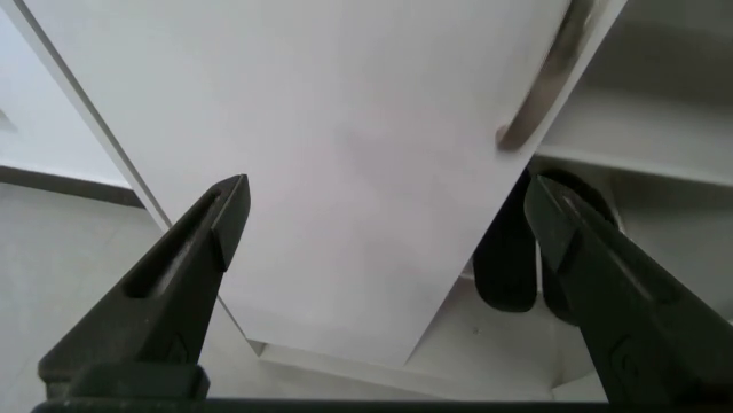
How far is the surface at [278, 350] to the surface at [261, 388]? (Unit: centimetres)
about 6.4 centimetres
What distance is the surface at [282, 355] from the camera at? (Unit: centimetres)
about 65.0 centimetres
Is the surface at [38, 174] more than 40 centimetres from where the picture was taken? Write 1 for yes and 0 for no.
1
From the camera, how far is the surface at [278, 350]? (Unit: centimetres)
about 65.5 centimetres
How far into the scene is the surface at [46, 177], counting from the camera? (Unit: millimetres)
about 759 millimetres
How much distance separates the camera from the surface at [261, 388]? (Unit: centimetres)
about 62.3 centimetres
